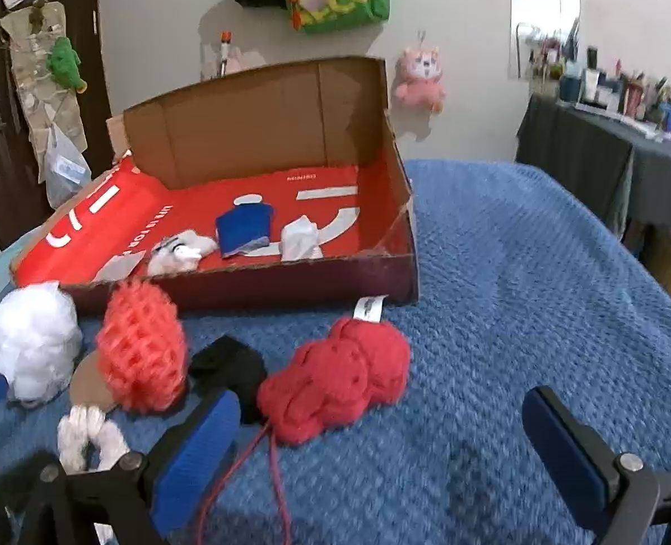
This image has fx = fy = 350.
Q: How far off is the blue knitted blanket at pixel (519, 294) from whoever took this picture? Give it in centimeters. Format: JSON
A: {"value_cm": 20.1}
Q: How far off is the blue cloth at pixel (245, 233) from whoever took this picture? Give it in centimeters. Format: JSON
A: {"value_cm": 27.8}
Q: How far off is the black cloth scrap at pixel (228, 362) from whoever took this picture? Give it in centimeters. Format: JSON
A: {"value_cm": 15.3}
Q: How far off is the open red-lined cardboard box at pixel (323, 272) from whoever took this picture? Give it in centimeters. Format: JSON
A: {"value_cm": 18.5}
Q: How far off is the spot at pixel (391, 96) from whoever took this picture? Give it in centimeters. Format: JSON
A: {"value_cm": 114.6}
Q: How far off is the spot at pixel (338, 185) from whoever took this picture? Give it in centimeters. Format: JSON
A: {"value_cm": 37.1}
